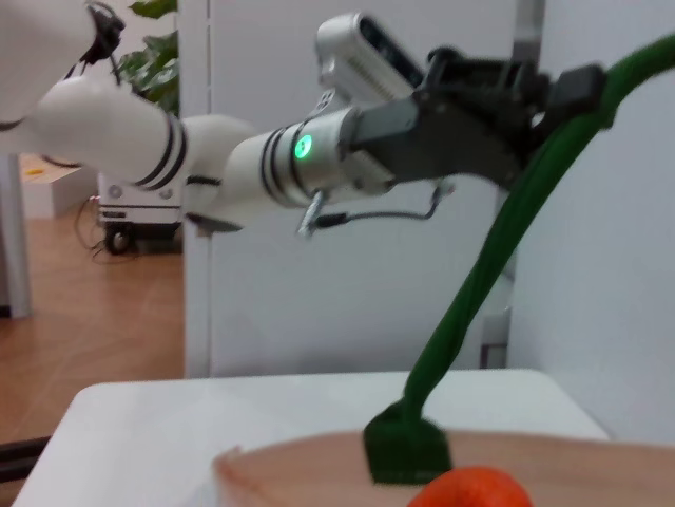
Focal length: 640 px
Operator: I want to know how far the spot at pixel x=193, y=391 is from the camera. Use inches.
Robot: 29.7 inches from the camera.
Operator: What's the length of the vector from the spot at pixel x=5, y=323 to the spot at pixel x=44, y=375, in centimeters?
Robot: roughly 61.7 centimeters
